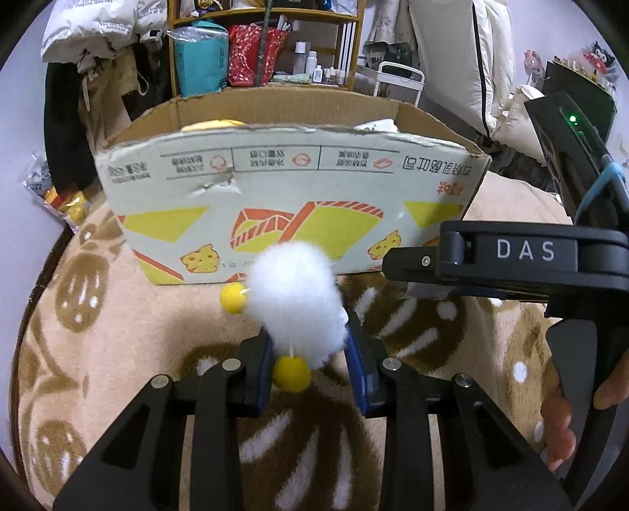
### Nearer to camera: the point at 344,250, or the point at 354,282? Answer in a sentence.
The point at 344,250 is closer.

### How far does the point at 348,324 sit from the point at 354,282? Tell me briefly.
Best guess: 86 mm.

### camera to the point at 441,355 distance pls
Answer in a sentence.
It's 153 mm away.

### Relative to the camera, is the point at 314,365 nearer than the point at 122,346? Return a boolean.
true

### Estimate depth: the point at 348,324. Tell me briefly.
Approximately 104 mm.

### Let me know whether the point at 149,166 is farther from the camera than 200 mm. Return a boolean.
false

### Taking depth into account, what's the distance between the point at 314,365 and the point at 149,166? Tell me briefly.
Around 118 mm, point to point.

